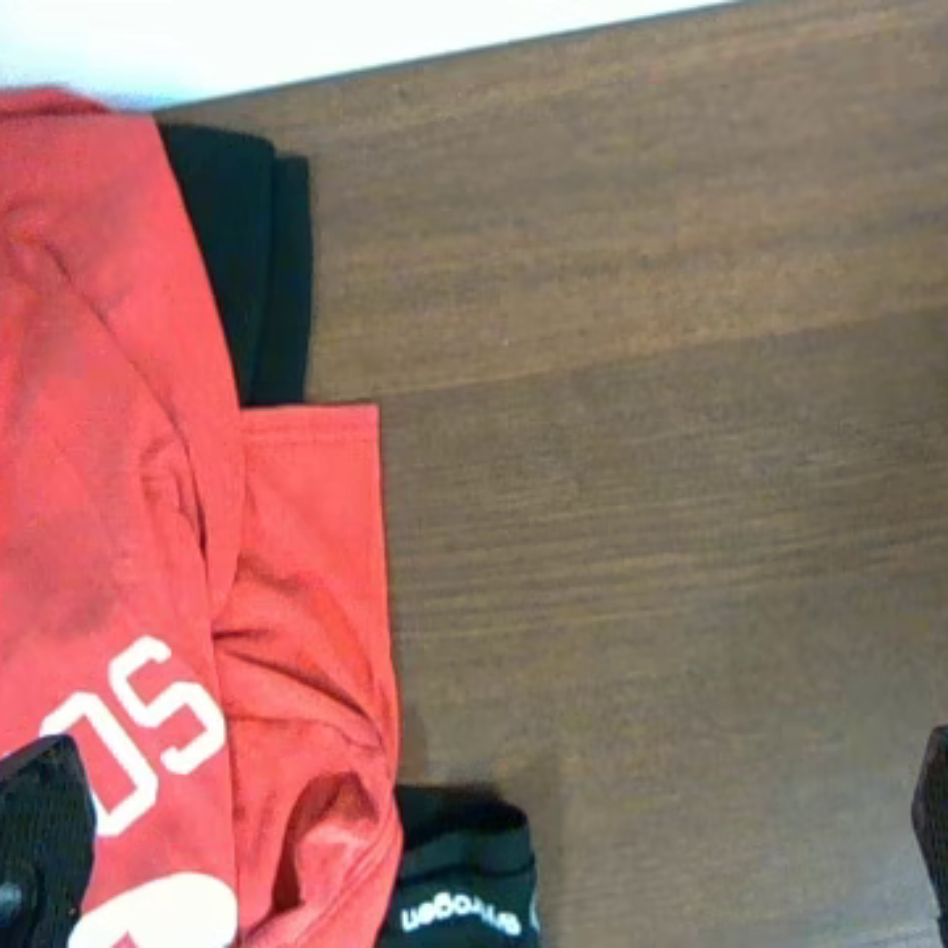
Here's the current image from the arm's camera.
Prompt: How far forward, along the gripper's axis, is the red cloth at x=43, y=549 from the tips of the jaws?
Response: Still 21.5 cm.

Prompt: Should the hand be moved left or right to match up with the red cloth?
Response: From what I can see, left.

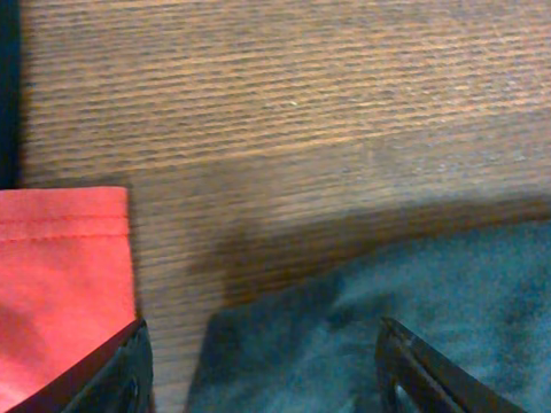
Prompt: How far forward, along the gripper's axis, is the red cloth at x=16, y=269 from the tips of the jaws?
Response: Still 1.8 cm.

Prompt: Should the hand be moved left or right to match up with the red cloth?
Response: From what I can see, left.

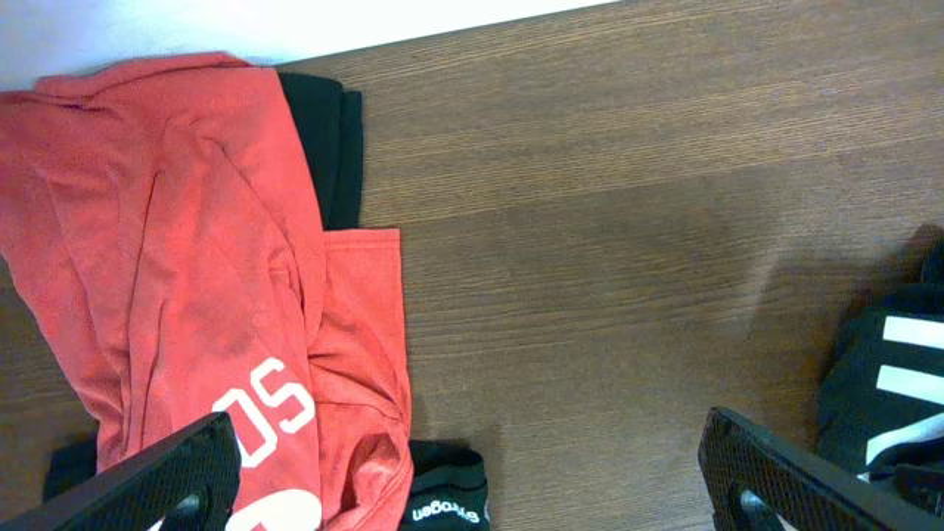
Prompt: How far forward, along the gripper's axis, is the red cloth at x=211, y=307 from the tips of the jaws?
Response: Still 21.8 cm.

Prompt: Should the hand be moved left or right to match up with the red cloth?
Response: From what I can see, left.

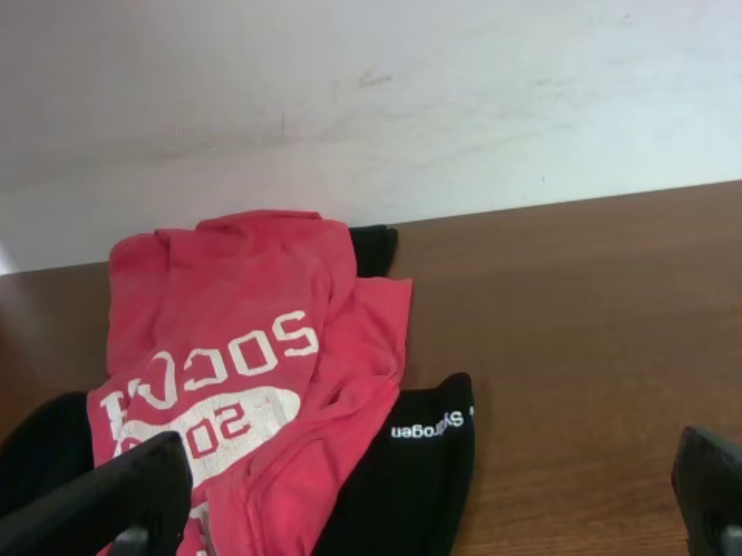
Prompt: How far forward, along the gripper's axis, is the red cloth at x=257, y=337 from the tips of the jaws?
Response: Still 25.6 cm.

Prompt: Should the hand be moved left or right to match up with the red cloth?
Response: From what I can see, left.

